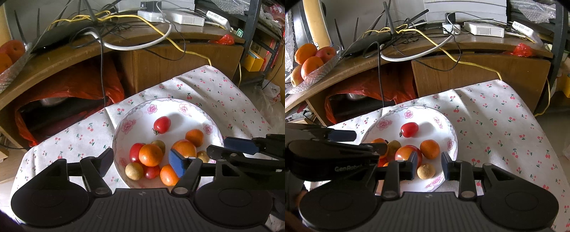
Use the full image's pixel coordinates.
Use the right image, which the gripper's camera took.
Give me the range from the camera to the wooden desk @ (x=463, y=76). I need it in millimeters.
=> 314
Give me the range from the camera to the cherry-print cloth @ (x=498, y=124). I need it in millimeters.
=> 235
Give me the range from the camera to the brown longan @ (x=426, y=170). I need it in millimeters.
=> 181
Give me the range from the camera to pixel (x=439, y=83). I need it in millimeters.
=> 334
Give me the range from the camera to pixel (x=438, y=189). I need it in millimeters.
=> 187
